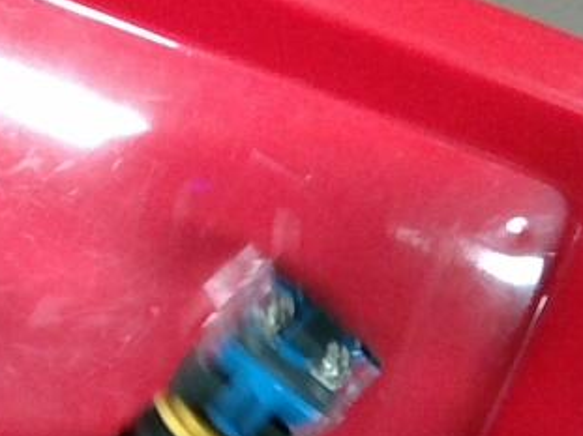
By my estimate, the point at (169, 14) is 0.17 meters from the camera.
From the lens, the red tray located at (370, 98) is about 0.18 meters away.
The depth of the point at (231, 335) is 0.16 meters.
